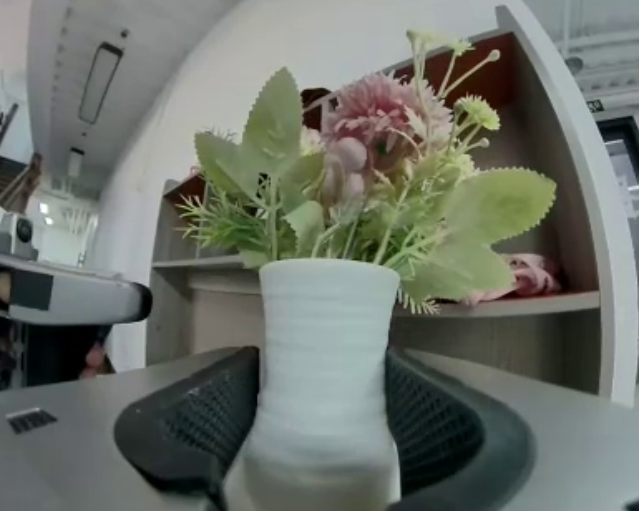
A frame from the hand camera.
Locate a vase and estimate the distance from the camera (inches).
(319,397), 3.4 inches
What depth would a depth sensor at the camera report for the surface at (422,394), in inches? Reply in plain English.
Maybe 3.0 inches.
